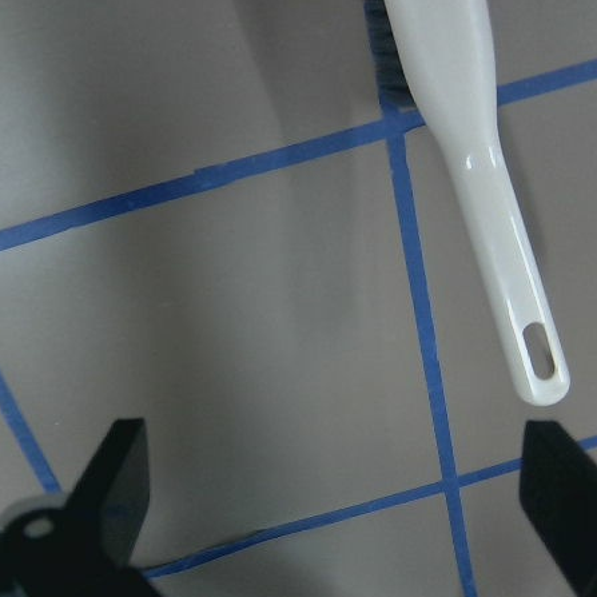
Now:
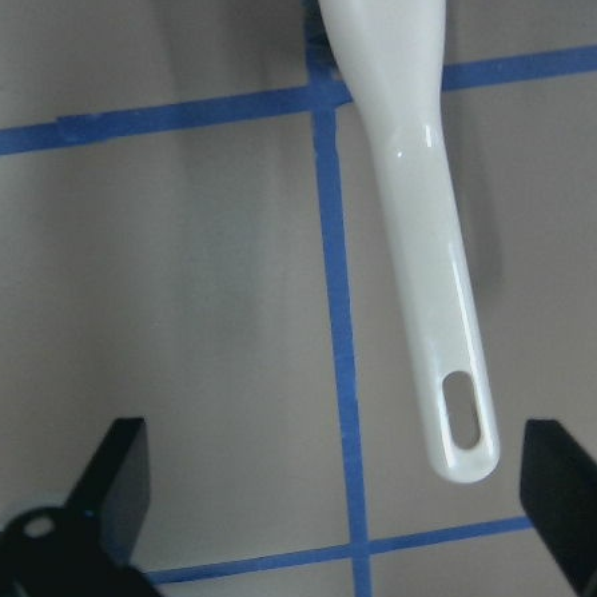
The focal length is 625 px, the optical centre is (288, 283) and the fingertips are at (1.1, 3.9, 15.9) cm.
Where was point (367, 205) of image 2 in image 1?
[434, 203]
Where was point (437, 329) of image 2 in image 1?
[514, 293]
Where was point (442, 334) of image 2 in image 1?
[519, 297]
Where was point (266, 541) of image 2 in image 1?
[372, 487]
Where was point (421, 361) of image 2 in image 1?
[504, 317]
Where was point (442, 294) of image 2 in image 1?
[515, 267]
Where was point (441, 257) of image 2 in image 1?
[510, 238]
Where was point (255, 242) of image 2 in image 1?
[350, 245]
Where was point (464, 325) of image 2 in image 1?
[533, 290]
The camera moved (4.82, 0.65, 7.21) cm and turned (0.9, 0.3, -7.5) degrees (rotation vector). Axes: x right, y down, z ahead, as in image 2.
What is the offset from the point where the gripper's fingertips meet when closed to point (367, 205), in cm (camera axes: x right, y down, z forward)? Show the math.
In image 1: (434, 203)
Lens distortion: small
With the camera's turn undone = (434, 203) rotated by (-0.9, -0.3, 7.5) degrees = (439, 232)
Parallax in x = 439 - 367 = 72 px
Pixels from centre = 439 - 288 = 151 px
Depth = (focal length * move right - pixels from centre * move ahead) / parallax = (625 * 4.82 - 151 * 7.21) / 72 = (3012.5 - 1088.71) / 72 = 1923.79 / 72 = 26.7 cm
Right of the camera = (x - centre x) * depth / focal length = (367 - 288) * 26.7 / 625 = 3.4 cm
Down from the camera = (y - centre y) * depth / focal length = (205 - 283) * 26.7 / 625 = -3.3 cm
From the fingertips = (right, down, depth) - fingertips = (3.4, -3.3, 26.7) - (1.1, 3.9, 15.9) = (2.3, -7.2, 10.8) cm
Between the fingers? no
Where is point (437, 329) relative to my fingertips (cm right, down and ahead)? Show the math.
In image 1: (514, 293)
Lens distortion: small
With the camera's turn undone = (514, 293) rotated by (-0.9, -0.3, 7.5) degrees = (507, 332)
Parallax in x = 507 - 437 = 70 px
Pixels from centre = 507 - 288 = 219 px
Depth = (focal length * move right - pixels from centre * move ahead) / parallax = (625 * 4.82 - 219 * 7.21) / 70 = (3012.5 - 1578.99) / 70 = 1433.51 / 70 = 20.5 cm
Right of the camera = (x - centre x) * depth / focal length = (437 - 288) * 20.5 / 625 = 4.9 cm
Down from the camera = (y - centre y) * depth / focal length = (329 - 283) * 20.5 / 625 = 1.5 cm
From the fingertips = (right, down, depth) - fingertips = (4.9, 1.5, 20.5) - (1.1, 3.9, 15.9) = (3.8, -2.4, 4.6) cm
Between the fingers? no
